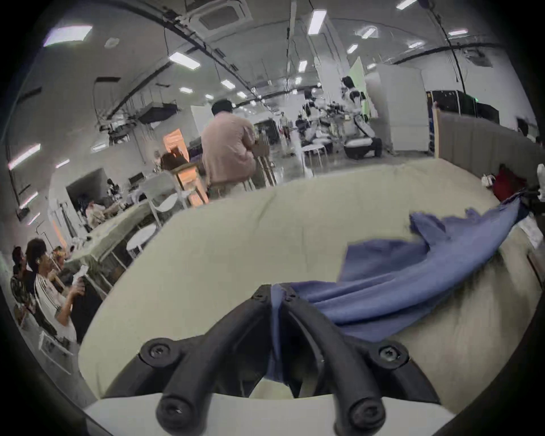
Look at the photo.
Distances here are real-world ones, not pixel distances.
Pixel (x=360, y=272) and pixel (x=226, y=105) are 1.579 m apart.
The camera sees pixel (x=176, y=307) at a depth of 0.332 m.
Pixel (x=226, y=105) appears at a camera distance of 1.203 m.
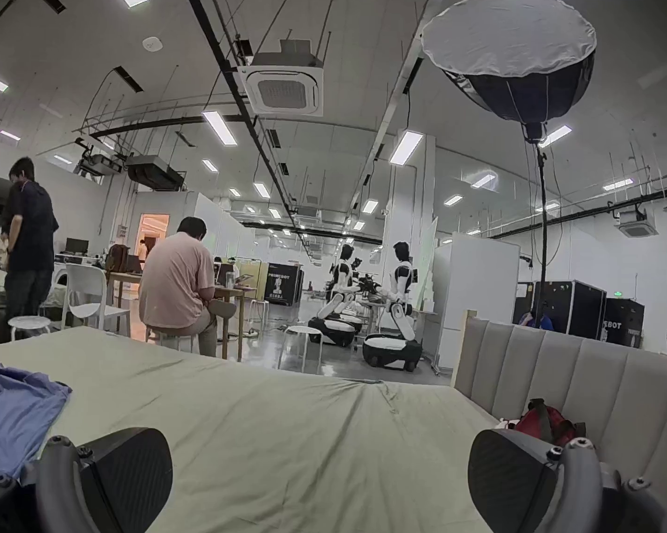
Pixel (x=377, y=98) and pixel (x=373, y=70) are 0.856 m apart.
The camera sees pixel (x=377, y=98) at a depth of 5.041 m.
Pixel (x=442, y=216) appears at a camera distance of 7.977 m.
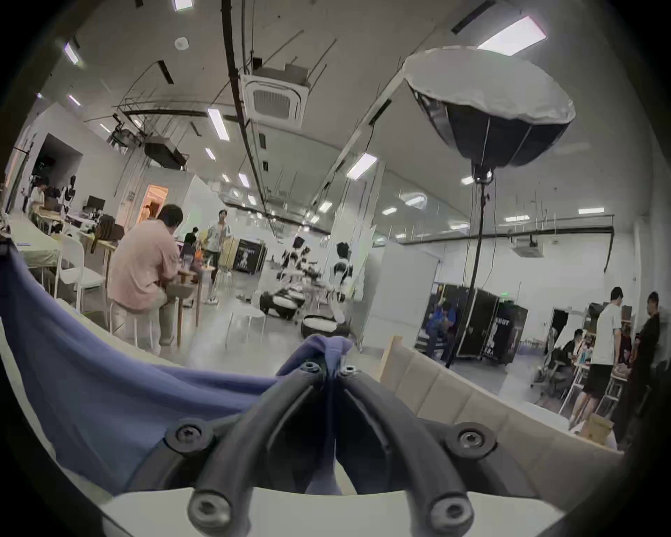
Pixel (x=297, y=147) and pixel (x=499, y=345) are 7.961 m apart.
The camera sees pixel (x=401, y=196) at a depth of 6.964 m.
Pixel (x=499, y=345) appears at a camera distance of 2.990 m.
